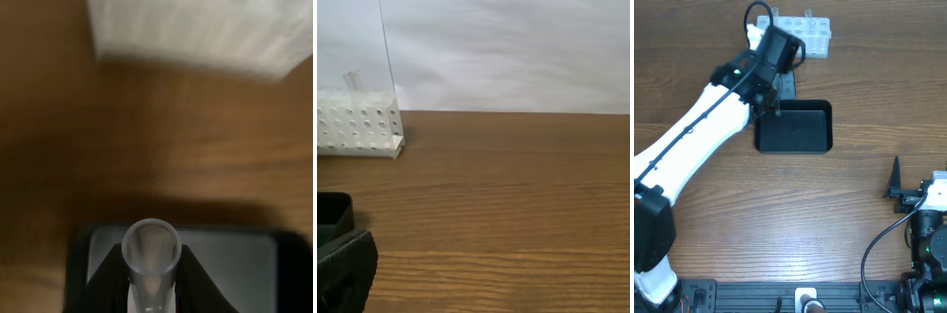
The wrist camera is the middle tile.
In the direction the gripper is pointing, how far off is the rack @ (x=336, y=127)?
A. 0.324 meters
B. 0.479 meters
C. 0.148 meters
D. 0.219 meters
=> A.
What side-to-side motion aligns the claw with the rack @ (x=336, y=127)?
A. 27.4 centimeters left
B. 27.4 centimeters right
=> A.
